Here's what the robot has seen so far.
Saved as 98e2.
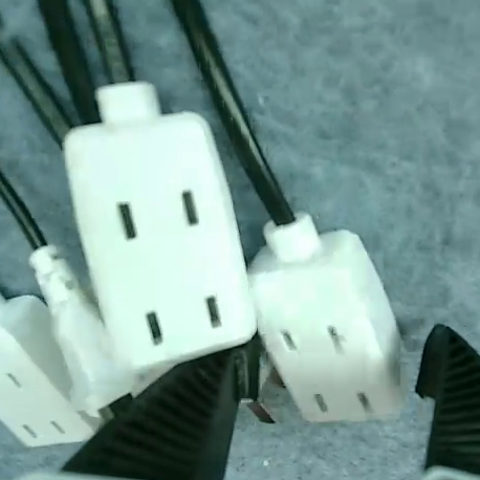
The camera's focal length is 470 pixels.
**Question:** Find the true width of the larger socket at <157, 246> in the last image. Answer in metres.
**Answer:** 0.031 metres

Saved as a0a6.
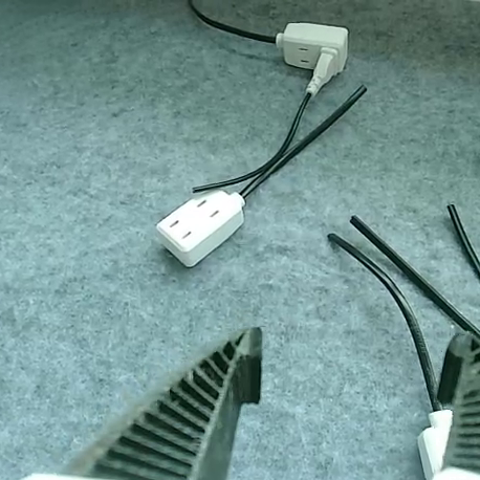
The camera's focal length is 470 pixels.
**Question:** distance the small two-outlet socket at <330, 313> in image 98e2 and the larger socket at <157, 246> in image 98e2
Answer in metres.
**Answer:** 0.041 metres

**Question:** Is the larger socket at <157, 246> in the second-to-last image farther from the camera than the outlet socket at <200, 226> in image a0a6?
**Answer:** nope

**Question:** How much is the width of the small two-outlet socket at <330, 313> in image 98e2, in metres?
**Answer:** 0.034 metres

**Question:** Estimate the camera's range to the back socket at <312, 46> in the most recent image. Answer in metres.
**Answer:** 0.366 metres

